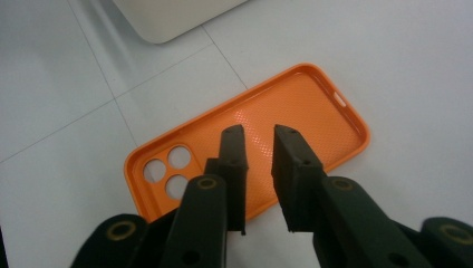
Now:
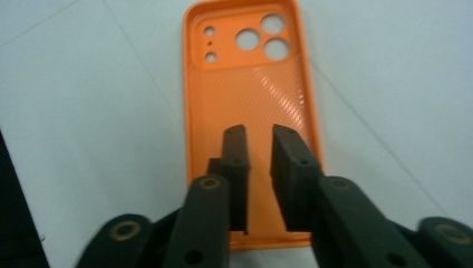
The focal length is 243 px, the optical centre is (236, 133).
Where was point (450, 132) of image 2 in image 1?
out of view
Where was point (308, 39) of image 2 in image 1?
hidden
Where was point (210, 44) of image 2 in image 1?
hidden
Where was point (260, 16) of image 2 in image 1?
hidden
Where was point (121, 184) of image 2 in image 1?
out of view
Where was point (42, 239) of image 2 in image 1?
out of view
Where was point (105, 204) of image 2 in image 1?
out of view
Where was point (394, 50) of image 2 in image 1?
[415, 197]
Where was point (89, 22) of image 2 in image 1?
[105, 136]
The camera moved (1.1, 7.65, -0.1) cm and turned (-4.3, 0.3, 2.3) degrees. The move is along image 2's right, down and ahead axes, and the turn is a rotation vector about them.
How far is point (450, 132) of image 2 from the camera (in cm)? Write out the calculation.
In image 1: out of view, so can't triangulate
Estimated depth ≈ 13.8 cm
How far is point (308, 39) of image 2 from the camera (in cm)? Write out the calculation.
In image 1: hidden, so can't triangulate
Estimated depth ≈ 16.1 cm
